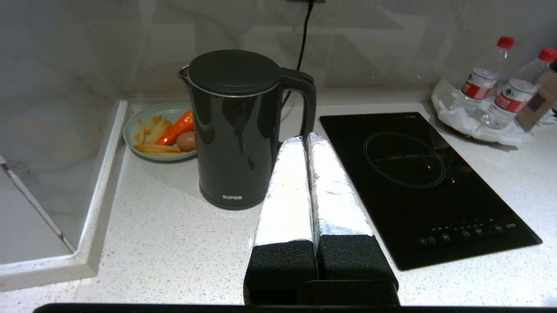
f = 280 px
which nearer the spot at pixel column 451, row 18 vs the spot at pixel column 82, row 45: spot at pixel column 82, row 45
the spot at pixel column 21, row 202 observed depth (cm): 30.6
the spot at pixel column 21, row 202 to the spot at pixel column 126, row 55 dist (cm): 41.0
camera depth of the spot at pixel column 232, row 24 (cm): 61.2
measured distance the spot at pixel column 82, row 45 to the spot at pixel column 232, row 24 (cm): 28.7
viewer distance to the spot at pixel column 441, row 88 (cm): 82.9
